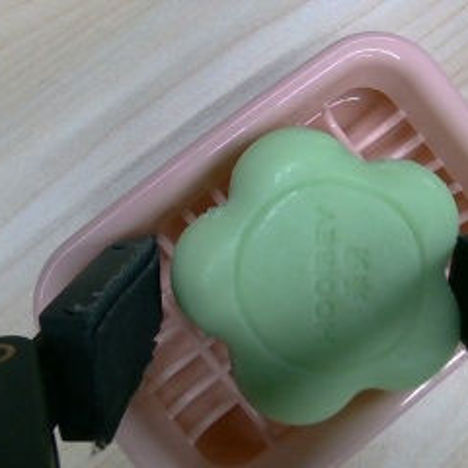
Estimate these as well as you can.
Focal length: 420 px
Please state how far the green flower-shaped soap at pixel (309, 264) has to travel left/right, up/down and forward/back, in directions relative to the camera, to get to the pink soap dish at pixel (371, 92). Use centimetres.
2.4 centimeters to the right, 4.7 centimeters up and 5.1 centimeters forward
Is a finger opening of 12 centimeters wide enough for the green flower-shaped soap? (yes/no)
Yes
